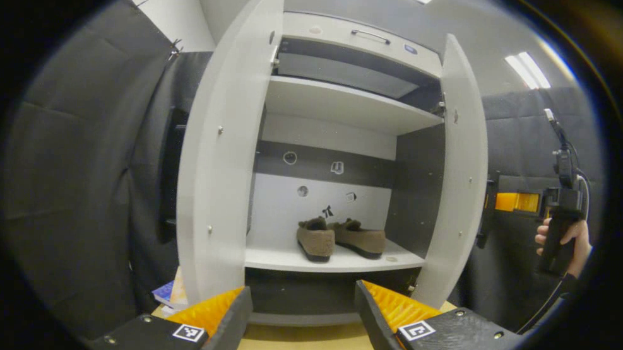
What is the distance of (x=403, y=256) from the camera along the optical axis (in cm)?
48.5

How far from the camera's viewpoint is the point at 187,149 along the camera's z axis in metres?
0.132

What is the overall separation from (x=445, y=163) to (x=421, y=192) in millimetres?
135

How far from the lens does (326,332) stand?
0.444 metres

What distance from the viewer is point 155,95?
761 mm

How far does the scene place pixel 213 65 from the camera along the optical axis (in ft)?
0.438

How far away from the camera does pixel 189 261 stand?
132mm

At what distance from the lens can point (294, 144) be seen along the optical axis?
2.093 ft

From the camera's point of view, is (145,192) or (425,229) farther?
(145,192)

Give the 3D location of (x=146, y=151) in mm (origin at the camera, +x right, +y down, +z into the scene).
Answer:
(-811, -153, 750)

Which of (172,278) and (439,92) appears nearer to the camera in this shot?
(439,92)

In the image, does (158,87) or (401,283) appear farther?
(158,87)

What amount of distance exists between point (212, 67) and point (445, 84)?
0.571 metres

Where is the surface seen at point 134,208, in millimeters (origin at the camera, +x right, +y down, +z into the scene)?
(-890, 176, 714)

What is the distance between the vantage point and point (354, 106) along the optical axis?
49.1 cm

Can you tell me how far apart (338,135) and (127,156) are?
0.982 metres

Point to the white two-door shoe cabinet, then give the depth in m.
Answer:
(344, 106), 0.500 m

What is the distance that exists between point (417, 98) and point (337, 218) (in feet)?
1.774
